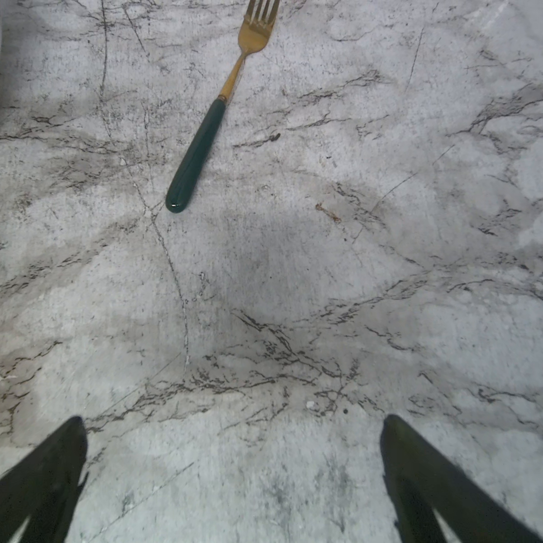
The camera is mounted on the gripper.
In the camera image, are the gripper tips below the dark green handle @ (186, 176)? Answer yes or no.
Yes.

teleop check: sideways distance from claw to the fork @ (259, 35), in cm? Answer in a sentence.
In the left-right direction, the fork @ (259, 35) is displaced from the claw by 1.7 cm to the right.

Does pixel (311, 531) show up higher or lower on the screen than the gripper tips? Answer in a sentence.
In the 2D image, pixel (311, 531) appears lower than the gripper tips.

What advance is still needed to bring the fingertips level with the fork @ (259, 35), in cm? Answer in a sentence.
The forward offset of the fork @ (259, 35) from the gripper's fingertips along the gripper's pointing direction is 23.2 cm.

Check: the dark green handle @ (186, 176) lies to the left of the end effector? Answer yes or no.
Yes.

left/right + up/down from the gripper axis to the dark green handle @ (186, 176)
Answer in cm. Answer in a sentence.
The sideways and vertical offset from the gripper's axis to the dark green handle @ (186, 176) is 3.4 cm to the left and 4.6 cm up.

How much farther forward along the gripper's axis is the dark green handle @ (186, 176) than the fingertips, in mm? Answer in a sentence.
The approach-axis offset between the TCP and the dark green handle @ (186, 176) is 142 mm.

